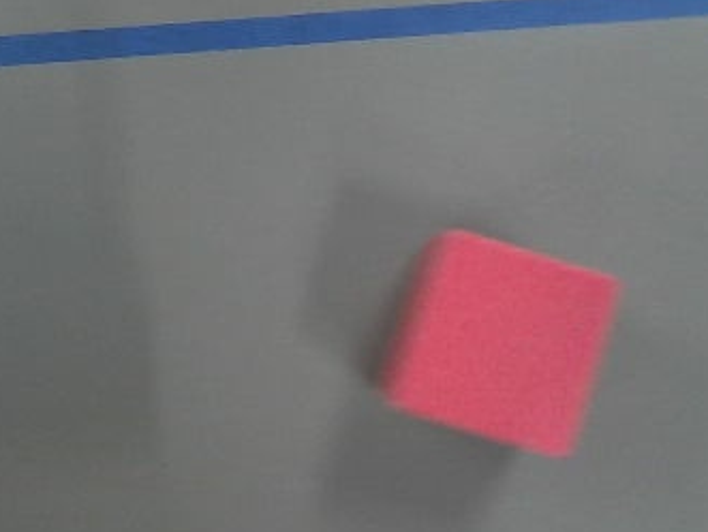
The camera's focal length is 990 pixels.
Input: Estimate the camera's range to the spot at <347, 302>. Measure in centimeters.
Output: 31.8 cm
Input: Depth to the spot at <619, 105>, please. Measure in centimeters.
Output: 32.6 cm
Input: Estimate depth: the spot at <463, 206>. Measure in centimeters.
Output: 32.2 cm
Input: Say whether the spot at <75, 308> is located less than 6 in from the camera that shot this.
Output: nope
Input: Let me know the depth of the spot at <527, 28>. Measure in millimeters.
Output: 325 mm
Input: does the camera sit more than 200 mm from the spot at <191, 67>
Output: yep
